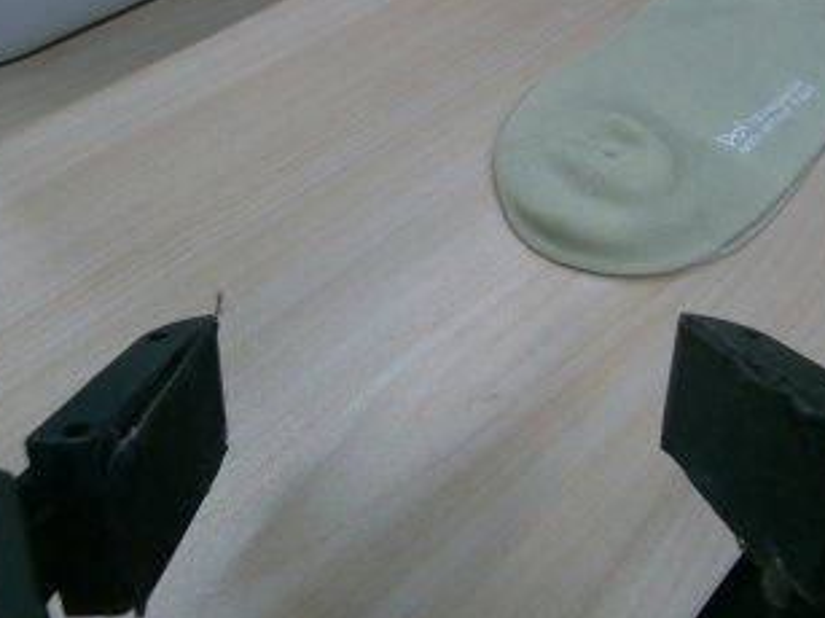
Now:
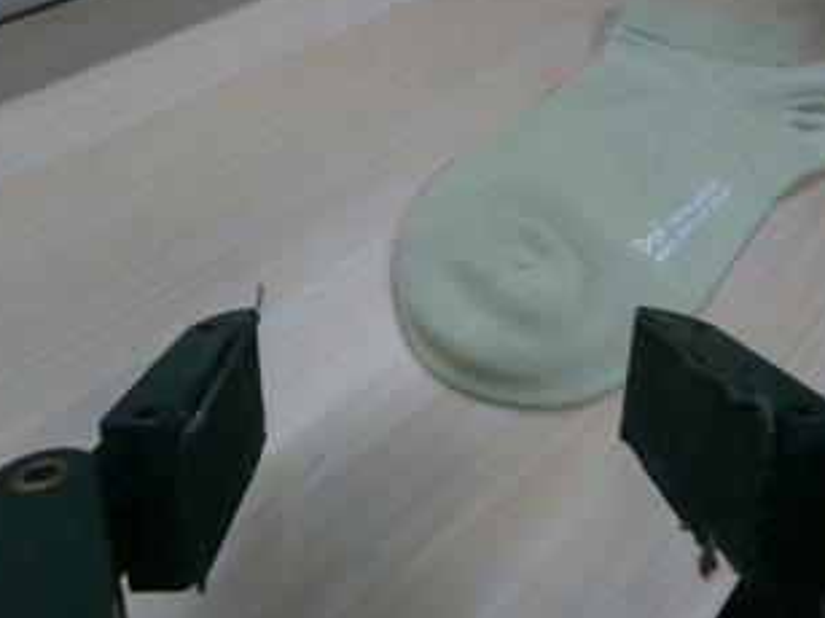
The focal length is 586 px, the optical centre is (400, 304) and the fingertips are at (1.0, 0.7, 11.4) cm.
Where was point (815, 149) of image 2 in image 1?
out of view
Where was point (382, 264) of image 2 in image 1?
[484, 167]
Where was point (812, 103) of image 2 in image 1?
out of view
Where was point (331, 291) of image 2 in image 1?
[440, 191]
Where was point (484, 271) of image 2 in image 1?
[577, 160]
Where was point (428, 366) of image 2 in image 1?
[530, 245]
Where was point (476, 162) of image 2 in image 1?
[564, 77]
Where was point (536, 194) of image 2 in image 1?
[621, 99]
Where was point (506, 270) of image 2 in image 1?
[598, 158]
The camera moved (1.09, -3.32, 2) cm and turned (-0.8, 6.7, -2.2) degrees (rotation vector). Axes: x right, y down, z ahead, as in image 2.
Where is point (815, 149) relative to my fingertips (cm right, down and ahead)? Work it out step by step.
In image 1: out of view, so can't triangulate
Estimated depth ~ 20.9 cm
Right of the camera ~ 15.0 cm
Down from the camera ~ -5.6 cm
Offset = (right, down, depth) - fingertips = (15.0, -5.6, 20.9) - (1.0, 0.7, 11.4) = (14.0, -6.3, 9.5) cm
Between the fingers? no
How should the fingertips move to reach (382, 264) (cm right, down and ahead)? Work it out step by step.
In image 1: (484, 167)
Lens distortion: small
With the camera's turn undone = (484, 167) rotated by (0.8, -6.7, 2.2) degrees = (420, 162)
Disparity in y = 162 - 264 = -102 px
Pixels from centre = 162 - 304 = -142 px
Depth = (focal length * move down - pixels from centre * move ahead) / disparity = (586 * (-3.32) - (-142) * 2) / (-102) = (-1945.52 - (-284)) / (-102) = -1661.52 / (-102) = 16.3 cm
Right of the camera = (x - centre x) * depth / focal length = (382 - 400) * 16.3 / 586 = -0.5 cm
Down from the camera = (y - centre y) * depth / focal length = (264 - 304) * 16.3 / 586 = -1.1 cm
Offset = (right, down, depth) - fingertips = (-0.5, -1.1, 16.3) - (1.0, 0.7, 11.4) = (-1.5, -1.8, 4.9) cm
Between the fingers? no
